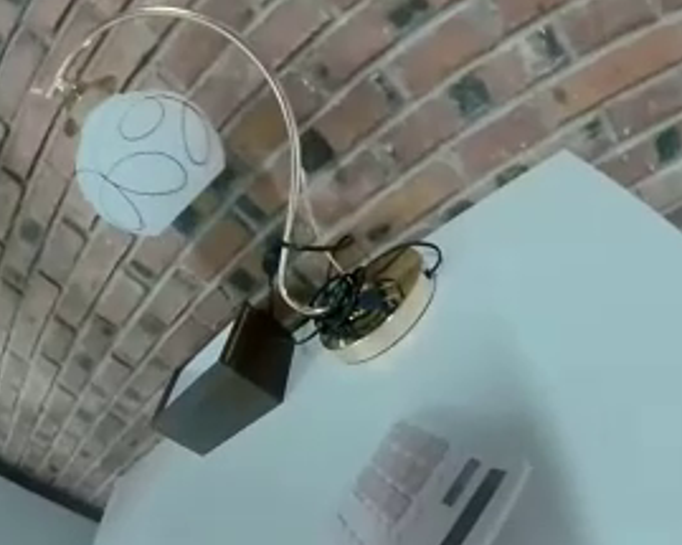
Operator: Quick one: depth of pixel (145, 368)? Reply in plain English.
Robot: Looks like 654mm.
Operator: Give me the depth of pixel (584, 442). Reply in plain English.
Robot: Somewhere near 174mm.
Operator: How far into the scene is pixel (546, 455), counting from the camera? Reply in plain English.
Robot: It's about 184mm away.
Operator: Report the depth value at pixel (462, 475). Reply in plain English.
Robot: Somewhere near 189mm.
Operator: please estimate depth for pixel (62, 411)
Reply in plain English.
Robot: 730mm, roughly.
